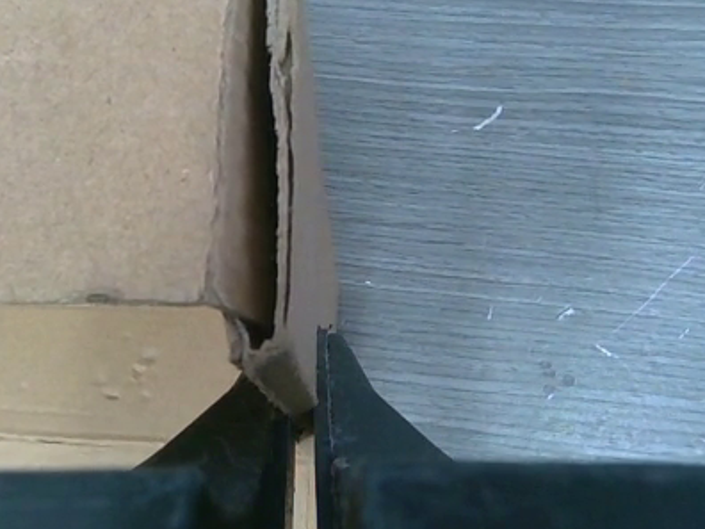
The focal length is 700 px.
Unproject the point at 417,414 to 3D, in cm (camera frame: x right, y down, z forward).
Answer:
(2.2, 5.2, 24.5)

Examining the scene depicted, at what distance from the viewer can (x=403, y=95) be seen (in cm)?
25.2

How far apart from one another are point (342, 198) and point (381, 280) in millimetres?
33

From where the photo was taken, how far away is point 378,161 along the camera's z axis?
0.824 ft

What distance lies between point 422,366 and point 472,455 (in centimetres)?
3.5

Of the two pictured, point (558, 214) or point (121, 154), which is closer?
point (121, 154)

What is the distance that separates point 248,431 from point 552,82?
0.20m

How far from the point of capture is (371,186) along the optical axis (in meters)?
0.25

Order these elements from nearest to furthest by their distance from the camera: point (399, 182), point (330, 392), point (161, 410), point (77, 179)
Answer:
point (77, 179)
point (330, 392)
point (161, 410)
point (399, 182)

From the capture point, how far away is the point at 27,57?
7.1 centimetres

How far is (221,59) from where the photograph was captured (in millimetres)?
72

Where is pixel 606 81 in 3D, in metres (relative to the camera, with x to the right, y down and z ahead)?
(0.088, -0.064, 0.247)

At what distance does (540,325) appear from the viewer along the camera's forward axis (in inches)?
9.61

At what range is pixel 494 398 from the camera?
0.799ft

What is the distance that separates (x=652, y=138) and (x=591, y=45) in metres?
0.04

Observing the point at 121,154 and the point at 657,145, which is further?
the point at 657,145

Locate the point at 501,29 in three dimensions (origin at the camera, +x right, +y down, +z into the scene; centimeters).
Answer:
(5.3, -8.4, 25.1)

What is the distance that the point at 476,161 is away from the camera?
24.9cm

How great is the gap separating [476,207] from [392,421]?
0.16 metres

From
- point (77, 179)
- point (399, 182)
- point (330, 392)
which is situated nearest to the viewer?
point (77, 179)

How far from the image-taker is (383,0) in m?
0.25

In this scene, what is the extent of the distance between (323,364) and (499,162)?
148mm

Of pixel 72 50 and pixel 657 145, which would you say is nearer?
pixel 72 50
